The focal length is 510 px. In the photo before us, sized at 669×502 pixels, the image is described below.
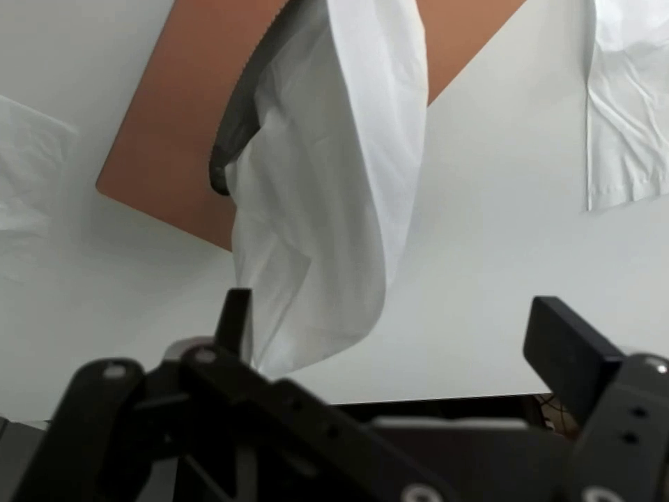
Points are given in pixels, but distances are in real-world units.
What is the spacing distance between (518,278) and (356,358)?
208 millimetres

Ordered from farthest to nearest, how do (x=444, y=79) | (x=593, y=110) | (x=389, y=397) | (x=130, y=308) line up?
(x=389, y=397) → (x=130, y=308) → (x=593, y=110) → (x=444, y=79)

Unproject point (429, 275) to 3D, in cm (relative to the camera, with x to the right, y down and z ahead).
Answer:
(9.2, 2.4, 50.5)

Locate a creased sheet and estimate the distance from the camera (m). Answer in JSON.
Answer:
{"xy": [666, 112], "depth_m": 0.379}

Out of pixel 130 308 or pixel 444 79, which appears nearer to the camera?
pixel 444 79

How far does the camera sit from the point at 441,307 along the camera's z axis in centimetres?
54.0

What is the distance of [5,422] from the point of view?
4.124ft

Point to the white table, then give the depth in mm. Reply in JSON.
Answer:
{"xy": [495, 230], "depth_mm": 463}

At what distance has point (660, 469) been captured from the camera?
0.263 feet

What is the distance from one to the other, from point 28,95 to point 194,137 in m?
0.208

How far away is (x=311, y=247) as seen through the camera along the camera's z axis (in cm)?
19.3

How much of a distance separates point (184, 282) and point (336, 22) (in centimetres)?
40.0

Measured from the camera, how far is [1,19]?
1.066 ft

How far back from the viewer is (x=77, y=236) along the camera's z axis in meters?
0.469

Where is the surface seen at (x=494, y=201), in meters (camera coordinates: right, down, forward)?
(0.132, -0.042, 0.438)

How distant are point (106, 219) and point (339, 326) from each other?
348 mm

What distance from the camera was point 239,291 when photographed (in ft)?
0.491

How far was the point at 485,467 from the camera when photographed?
0.088 meters

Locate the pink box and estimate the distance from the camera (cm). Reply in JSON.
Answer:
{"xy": [157, 164], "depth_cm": 25.6}

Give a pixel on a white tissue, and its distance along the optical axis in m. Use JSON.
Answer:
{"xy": [328, 210], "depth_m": 0.184}

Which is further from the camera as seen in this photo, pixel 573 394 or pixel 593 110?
pixel 593 110
